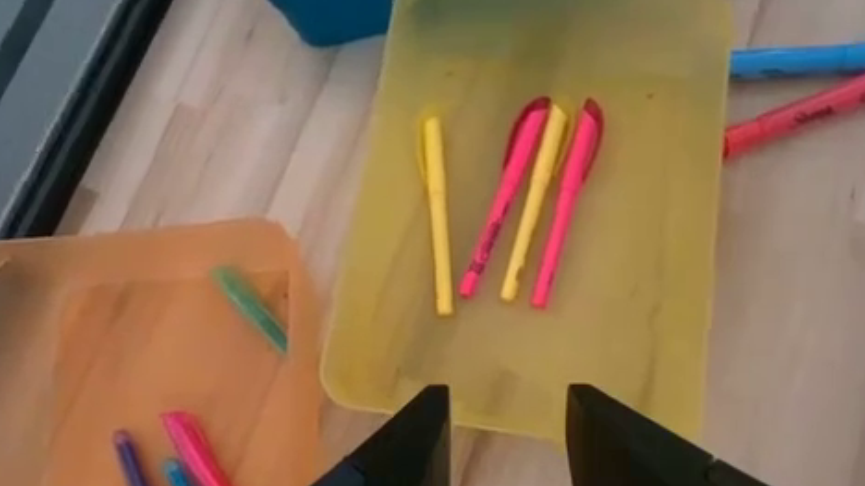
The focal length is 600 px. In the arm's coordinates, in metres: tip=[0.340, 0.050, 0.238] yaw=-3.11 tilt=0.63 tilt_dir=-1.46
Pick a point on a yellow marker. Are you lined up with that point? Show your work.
Yellow marker: pixel (557, 119)
Where the gripper would land if lowered vertically: (504, 462)
Error right in the picture ≈ 0.038 m
Error up in the picture ≈ 0.207 m
Picture right, in the arm's axes = (cos(yaw), sin(yaw)) = (cos(-3.11), sin(-3.11)) = (-1.000, -0.032)
Picture up, in the arm's axes = (-sin(yaw), cos(yaw)) = (0.032, -1.000)
Move = error right × picture right + error up × picture up = 0.038 × (-1.000, -0.032) + 0.207 × (0.032, -1.000) = (-0.031, -0.208) m
Goal = tip + move = (0.340, 0.050) + (-0.031, -0.208) = (0.309, -0.158) m
Distance to move = √((-0.031)² + (-0.208)²) = 0.210 m
Lined up (within 0.02 m)? 0.210 ≥ 0.02, so no
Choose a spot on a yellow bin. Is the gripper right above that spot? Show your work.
Yellow bin: pixel (503, 39)
Where the gripper would land if lowered vertically: (504, 462)
Error right in the picture ≈ 0.006 m
Error up in the picture ≈ 0.274 m
Picture right, in the arm's axes = (cos(yaw), sin(yaw)) = (cos(-3.11), sin(-3.11)) = (-1.000, -0.032)
Picture up, in the arm's axes = (-sin(yaw), cos(yaw)) = (0.032, -1.000)
Move = error right × picture right + error up × picture up = 0.006 × (-1.000, -0.032) + 0.274 × (0.032, -1.000) = (0.003, -0.274) m
Goal = tip + move = (0.340, 0.050) + (0.003, -0.274) = (0.343, -0.224) m
Distance to move = √(0.003² + (-0.274)²) = 0.274 m
Lined up (within 0.02 m)? 0.274 ≥ 0.02, so no
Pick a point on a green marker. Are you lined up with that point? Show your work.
Green marker: pixel (241, 296)
Where the gripper would land if lowered vertically: (504, 462)
Error right in the picture ≈ -0.161 m
Error up in the picture ≈ 0.100 m
Picture right, in the arm's axes = (cos(yaw), sin(yaw)) = (cos(-3.11), sin(-3.11)) = (-1.000, -0.032)
Picture up, in the arm's axes = (-sin(yaw), cos(yaw)) = (0.032, -1.000)
Move = error right × picture right + error up × picture up = -0.161 × (-1.000, -0.032) + 0.100 × (0.032, -1.000) = (0.164, -0.095) m
Goal = tip + move = (0.340, 0.050) + (0.164, -0.095) = (0.504, -0.045) m
Distance to move = √(0.164² + (-0.095)²) = 0.190 m
Lined up (within 0.02 m)? 0.190 ≥ 0.02, so no
